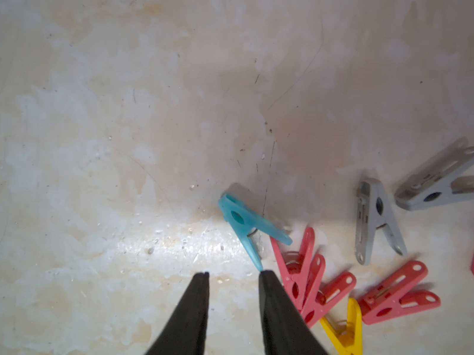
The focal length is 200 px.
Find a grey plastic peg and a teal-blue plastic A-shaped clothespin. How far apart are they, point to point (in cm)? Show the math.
Grey plastic peg: at (428, 190), depth ≈ 13.1 cm
Teal-blue plastic A-shaped clothespin: at (242, 218), depth ≈ 13.5 cm
Difference across the image ≈ 12.4 cm
Depth difference = 13.5 - 13.1 = 0.4 cm
Total distance = sqrt(difference across the image^2 + depth difference^2) = sqrt(12.4^2 + 0.4^2) = 12.4 cm
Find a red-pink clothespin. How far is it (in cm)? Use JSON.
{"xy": [388, 302], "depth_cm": 14.1}
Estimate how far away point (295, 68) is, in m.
0.130
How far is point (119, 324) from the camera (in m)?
0.160
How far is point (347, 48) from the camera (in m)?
0.128
